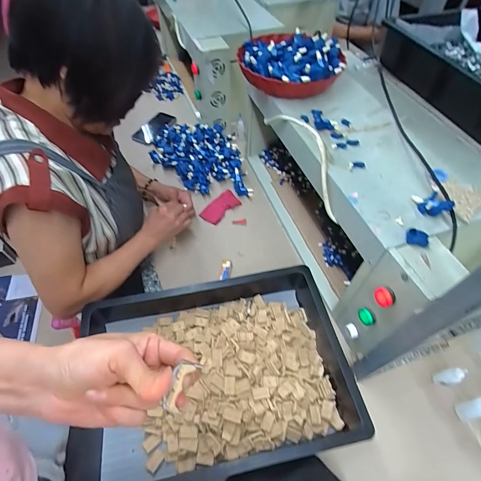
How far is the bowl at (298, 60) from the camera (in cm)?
68.6
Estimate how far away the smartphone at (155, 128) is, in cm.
105.3
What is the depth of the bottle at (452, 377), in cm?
54.9
